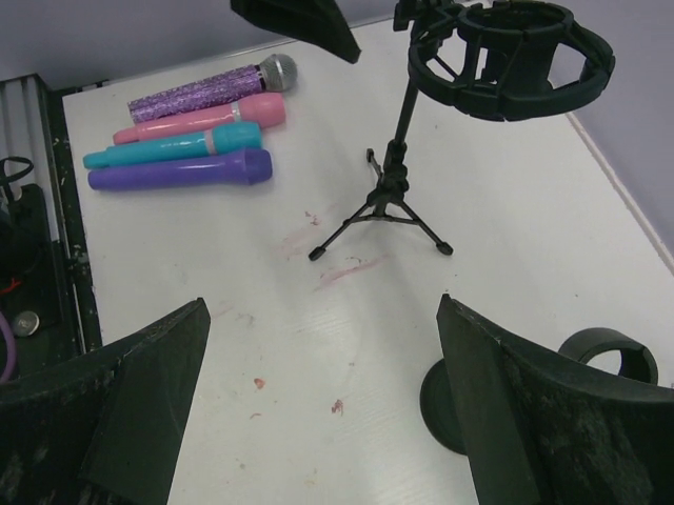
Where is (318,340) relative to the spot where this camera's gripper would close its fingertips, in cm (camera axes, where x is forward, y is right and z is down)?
(33.9, -1.9, 8.1)

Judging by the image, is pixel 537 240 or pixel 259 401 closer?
pixel 259 401

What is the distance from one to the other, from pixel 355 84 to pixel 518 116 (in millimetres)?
493

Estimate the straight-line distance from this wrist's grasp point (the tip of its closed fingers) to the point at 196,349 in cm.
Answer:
4.5

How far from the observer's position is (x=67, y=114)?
590 millimetres

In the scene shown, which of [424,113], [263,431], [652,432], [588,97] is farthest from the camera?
[424,113]

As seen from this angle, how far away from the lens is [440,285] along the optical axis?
20.44 inches

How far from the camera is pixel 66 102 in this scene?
0.597 metres

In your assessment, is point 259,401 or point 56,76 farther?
point 56,76

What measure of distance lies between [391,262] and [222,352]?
23.2cm

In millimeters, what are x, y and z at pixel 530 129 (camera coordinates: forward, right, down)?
(614, 285, -187)

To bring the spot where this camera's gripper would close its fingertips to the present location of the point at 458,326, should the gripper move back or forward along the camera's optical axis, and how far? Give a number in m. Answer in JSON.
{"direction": "back", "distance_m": 0.023}

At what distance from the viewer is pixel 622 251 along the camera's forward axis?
0.548 metres

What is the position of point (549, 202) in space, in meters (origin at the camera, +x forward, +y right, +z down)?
(0.570, 0.290, -0.072)

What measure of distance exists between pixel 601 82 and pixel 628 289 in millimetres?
451

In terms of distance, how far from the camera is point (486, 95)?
18.1cm

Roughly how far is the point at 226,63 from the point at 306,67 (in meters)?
0.124

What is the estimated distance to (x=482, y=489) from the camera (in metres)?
0.106

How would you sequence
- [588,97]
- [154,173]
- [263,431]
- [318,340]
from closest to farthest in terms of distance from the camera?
[588,97] < [263,431] < [318,340] < [154,173]

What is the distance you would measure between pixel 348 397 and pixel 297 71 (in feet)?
1.580

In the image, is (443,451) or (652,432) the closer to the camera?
(652,432)

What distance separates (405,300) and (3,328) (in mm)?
465

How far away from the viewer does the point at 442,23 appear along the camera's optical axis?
0.228 m

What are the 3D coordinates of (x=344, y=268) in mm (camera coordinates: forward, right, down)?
(522, 6, 18)

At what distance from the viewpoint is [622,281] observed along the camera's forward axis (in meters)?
0.532

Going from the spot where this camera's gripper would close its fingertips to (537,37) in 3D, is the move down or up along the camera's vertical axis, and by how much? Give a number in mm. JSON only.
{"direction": "up", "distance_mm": 117}

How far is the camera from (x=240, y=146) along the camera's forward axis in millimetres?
542
